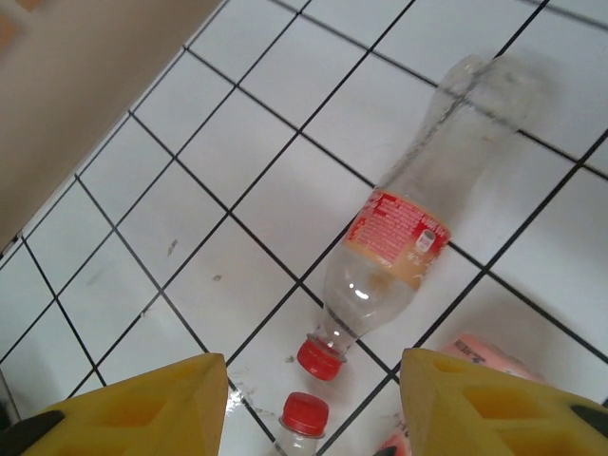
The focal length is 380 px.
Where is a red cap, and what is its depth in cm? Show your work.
Location: (305, 410)
Edges: (283, 408), (327, 420)
Span in the image = √((327 - 283)² + (420 - 408)²) = 46 px
Real span ≈ 3.0 cm
Depth = focal length × real span / span in the image = 380 × 3.0 / 46 = 24.8 cm
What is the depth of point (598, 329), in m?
0.23
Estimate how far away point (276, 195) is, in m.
0.34
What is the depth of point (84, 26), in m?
0.42
